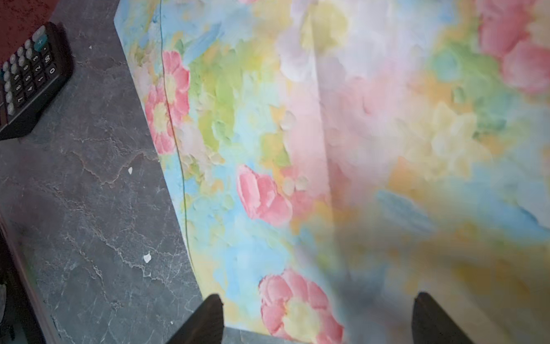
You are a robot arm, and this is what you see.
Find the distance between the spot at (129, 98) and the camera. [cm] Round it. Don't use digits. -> thirty centimetres
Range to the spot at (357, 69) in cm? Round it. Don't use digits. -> eleven centimetres
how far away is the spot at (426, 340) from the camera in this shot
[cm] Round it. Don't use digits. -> eight centimetres
